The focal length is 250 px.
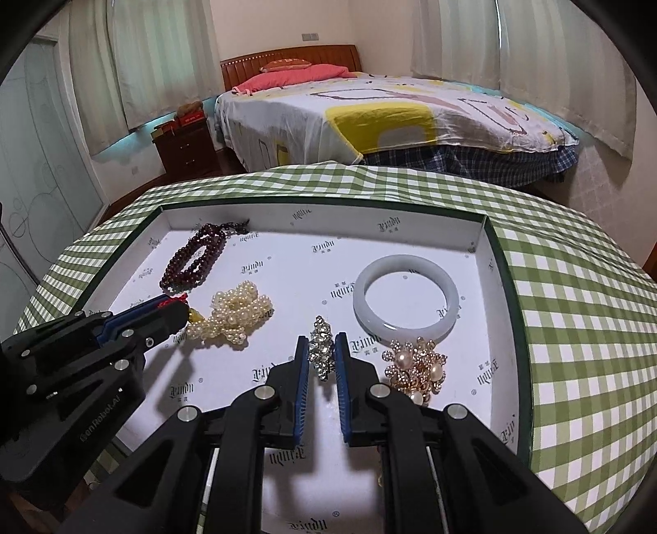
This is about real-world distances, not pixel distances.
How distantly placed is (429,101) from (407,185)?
34.9 cm

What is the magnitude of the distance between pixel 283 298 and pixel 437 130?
440 millimetres

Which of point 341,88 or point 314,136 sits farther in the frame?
point 341,88

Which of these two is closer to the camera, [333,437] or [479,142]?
[333,437]

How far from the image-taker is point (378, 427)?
62 millimetres

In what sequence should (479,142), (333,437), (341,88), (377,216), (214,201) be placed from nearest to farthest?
1. (333,437)
2. (377,216)
3. (214,201)
4. (479,142)
5. (341,88)

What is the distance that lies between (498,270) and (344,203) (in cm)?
12.2

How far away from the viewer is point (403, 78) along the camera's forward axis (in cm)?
128.0

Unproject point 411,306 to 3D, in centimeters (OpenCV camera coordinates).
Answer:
(5.7, 1.6, 15.2)

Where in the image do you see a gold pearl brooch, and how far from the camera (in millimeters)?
[417, 369], 112 millimeters

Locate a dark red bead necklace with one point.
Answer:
[192,256]

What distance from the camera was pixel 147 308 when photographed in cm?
12.5

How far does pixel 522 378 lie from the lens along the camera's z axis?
0.269ft

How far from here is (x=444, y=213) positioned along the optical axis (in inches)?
6.57

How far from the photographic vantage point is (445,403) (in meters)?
0.109

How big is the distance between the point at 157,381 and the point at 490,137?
0.744m

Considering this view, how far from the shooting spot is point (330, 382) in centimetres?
12.7

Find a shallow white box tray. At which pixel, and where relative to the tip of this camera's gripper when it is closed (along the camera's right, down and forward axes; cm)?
[488, 263], offset (11.5, -4.9, 1.8)

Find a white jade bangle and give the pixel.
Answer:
(406, 297)

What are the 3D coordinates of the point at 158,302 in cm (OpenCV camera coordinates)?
(-10.2, 1.3, 13.4)

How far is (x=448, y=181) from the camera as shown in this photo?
30.3cm

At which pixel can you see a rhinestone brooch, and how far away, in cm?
(321, 349), 12.6 cm
